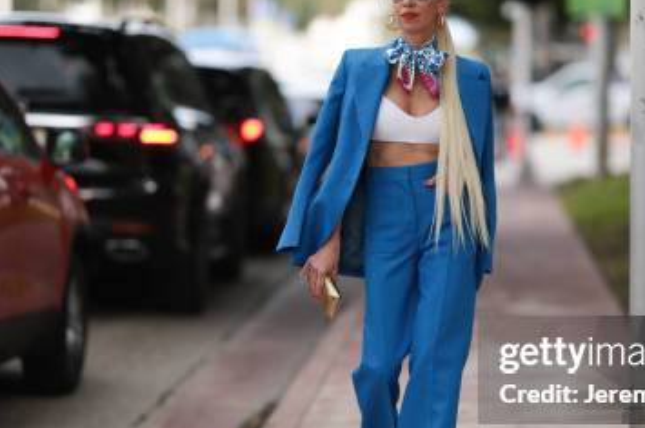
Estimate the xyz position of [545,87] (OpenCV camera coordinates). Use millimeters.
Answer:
(5520, -3120, 54525)

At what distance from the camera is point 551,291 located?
1480 cm

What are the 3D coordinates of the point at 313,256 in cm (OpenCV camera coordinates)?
(-3, 13, 691)

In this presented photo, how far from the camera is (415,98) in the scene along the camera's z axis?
271 inches

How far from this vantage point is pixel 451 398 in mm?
6832

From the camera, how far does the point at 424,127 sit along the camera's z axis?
6.84 metres

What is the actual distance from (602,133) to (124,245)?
15090mm

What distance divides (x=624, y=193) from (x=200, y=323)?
10.4 meters

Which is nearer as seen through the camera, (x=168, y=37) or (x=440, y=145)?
(x=440, y=145)

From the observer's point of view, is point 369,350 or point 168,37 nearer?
point 369,350

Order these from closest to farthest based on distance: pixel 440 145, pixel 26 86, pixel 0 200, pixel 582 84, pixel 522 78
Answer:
pixel 440 145
pixel 0 200
pixel 26 86
pixel 522 78
pixel 582 84

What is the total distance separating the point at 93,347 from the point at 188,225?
4.24ft

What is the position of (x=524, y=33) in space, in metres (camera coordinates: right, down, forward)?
(3.12, -2.80, 34.20)

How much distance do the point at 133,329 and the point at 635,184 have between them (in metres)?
6.86

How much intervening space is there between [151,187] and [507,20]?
66.2m

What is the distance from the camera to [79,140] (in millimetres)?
10554

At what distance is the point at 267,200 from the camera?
18490 millimetres

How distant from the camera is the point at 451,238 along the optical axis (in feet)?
22.4

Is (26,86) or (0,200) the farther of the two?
(26,86)

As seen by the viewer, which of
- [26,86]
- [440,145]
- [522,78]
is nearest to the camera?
[440,145]

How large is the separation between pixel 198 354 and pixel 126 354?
1.40 feet

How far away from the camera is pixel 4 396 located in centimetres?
1087

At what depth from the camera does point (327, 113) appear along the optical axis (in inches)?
271
